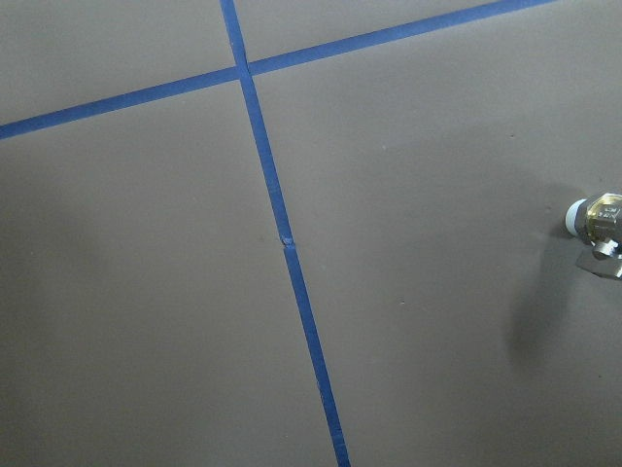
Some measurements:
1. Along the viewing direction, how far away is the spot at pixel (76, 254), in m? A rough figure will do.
0.35 m.
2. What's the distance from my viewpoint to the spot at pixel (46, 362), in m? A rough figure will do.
0.36 m.
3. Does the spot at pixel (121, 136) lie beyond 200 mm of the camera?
Yes.
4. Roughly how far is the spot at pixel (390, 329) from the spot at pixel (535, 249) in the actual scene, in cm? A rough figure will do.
13 cm.
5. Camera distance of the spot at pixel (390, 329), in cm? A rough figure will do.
36 cm.
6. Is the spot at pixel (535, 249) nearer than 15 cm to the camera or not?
No.
